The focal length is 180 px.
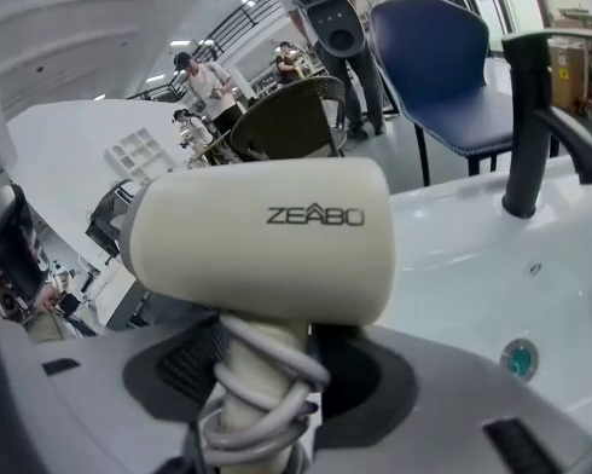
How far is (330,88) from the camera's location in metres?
0.51

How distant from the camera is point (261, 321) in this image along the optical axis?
0.248 feet

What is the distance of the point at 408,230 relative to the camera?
215 mm

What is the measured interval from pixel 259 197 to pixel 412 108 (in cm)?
73.4

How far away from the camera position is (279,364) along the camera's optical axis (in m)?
0.07

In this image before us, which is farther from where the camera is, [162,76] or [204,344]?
[162,76]

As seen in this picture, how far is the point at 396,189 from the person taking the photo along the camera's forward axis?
3.203 ft

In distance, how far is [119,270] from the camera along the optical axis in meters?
0.85

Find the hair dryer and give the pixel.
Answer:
(259,233)

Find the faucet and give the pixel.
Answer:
(529, 120)

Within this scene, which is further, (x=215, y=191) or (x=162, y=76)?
(x=162, y=76)

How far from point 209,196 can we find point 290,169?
3.2 centimetres

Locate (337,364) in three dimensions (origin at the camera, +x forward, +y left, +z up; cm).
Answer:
(7.5, -2.0, -5.8)

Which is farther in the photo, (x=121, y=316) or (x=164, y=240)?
(x=121, y=316)

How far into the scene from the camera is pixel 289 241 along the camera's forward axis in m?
0.06

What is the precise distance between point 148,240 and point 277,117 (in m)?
0.61

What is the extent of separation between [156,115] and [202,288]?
16.554 ft

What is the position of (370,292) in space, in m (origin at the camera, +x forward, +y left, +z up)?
(0.060, -0.026, -0.019)

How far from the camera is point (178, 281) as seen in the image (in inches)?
2.61
